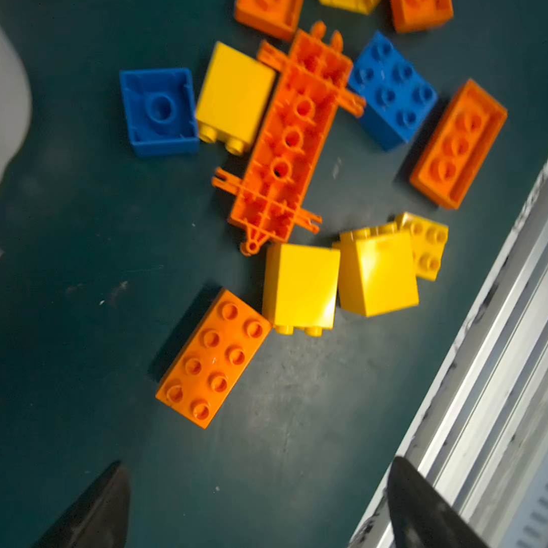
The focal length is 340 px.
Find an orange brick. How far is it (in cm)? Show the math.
Position in the image: (214, 357)
Edges: (187, 341), (240, 376)
Span in pixels = √((240 − 187)² + (376 − 341)²) = 64 px
True span ≈ 3.3 cm
Distance = focal length × true span / span in pixels = 340 × 3.3 / 64 = 17.5 cm
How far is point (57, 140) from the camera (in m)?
0.17
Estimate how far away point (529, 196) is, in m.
0.23
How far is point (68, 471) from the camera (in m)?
0.18
